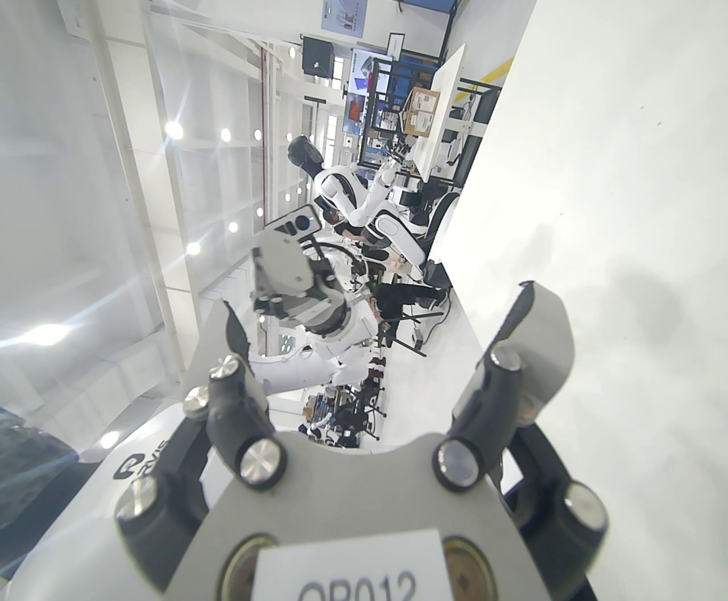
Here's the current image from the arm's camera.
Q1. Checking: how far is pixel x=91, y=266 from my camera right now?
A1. Close to 328 centimeters.

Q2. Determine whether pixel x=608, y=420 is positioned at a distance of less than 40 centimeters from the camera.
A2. yes

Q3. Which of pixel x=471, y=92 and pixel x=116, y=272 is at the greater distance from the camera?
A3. That's pixel x=116, y=272.

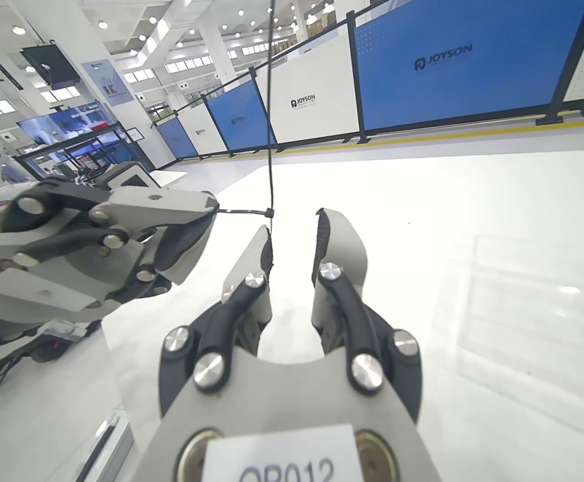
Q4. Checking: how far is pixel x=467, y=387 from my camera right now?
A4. Close to 14 centimeters.

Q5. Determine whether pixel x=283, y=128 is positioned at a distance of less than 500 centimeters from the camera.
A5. yes

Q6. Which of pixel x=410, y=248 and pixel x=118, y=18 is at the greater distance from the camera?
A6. That's pixel x=118, y=18.

